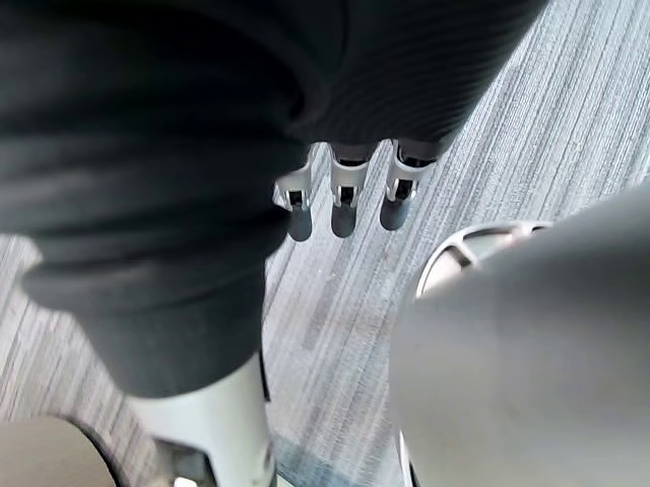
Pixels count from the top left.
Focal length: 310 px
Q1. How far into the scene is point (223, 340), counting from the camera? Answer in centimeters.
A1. Somewhere near 6 cm.

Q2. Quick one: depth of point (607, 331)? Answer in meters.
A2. That's 0.09 m.

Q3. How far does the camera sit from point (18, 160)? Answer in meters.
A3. 0.04 m.

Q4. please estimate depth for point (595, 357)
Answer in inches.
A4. Looks like 4 in.

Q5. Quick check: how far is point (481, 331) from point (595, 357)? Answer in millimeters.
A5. About 40 mm, straight-line.

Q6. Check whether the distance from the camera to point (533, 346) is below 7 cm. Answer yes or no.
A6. no

